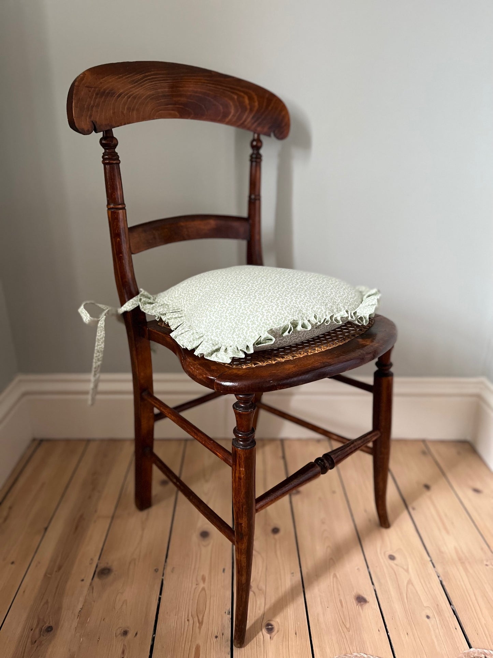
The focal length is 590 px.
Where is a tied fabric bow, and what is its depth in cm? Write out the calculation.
Location: (100, 331)
Opposite edges: (88, 401), (141, 290)
Span in the image = √((141 − 88)² + (401 − 290)²) = 123 px
Real span ≈ 20.5 cm
Depth = focal length × real span / span in the image = 590 × 20.5 / 123 = 98.3 cm
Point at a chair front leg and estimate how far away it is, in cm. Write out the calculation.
Location: (243, 508)
Opposite edges: (239, 646), (245, 395)
Span in the image = √((245 − 239)² + (646 − 395)²) = 251 px
Real span ≈ 36.6 cm
Depth = focal length × real span / span in the image = 590 × 36.6 / 251 = 86.0 cm
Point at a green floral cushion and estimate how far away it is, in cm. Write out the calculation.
Location: (250, 310)
Opposite edges: (84, 320), (378, 297)
Span in the image = √((378 − 84)² + (320 − 297)²) = 295 px
Real span ≈ 44.8 cm
Depth = focal length × real span / span in the image = 590 × 44.8 / 295 = 89.6 cm
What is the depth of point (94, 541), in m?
1.10
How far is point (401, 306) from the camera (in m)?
1.32
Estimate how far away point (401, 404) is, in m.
1.39
